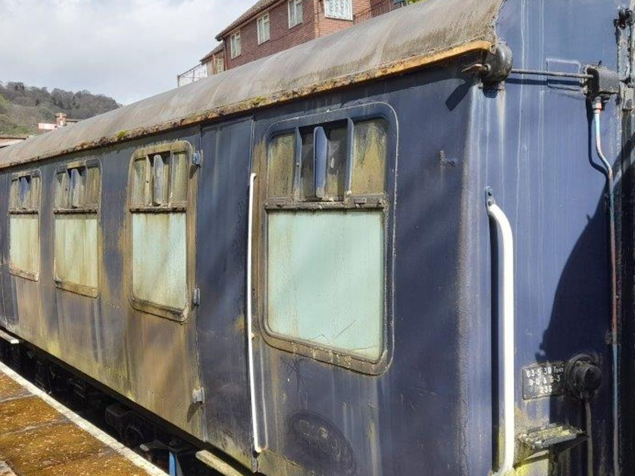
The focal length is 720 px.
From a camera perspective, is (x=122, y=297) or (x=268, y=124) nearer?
(x=268, y=124)

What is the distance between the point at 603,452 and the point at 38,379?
815 cm

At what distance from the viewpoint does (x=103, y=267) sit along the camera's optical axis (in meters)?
6.02

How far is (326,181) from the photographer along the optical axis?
3.29 m

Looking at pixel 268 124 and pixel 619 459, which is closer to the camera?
pixel 619 459

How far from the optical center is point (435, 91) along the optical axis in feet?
8.94

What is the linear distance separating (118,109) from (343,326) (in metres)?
4.04

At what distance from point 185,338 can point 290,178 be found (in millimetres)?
1589

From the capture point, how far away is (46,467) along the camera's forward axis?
4404 mm

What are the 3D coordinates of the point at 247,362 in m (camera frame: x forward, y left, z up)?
(3.90, 0.38, -0.68)

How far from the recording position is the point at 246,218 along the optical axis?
3.92 metres

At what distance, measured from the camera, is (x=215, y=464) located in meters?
4.32

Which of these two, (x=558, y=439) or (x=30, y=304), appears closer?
(x=558, y=439)

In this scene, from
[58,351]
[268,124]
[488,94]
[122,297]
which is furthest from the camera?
[58,351]

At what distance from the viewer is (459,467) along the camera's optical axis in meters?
2.58

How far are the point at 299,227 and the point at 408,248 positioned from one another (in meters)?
0.79

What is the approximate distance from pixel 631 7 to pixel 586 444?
175 cm

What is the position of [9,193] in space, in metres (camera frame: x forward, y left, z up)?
(9.34, 3.98, 0.57)

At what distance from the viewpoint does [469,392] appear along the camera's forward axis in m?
2.56

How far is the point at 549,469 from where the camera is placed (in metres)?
2.72

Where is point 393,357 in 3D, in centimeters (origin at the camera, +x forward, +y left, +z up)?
(289, -31, -48)

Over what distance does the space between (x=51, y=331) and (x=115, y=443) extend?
3182 millimetres

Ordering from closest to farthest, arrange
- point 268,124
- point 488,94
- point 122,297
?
point 488,94
point 268,124
point 122,297
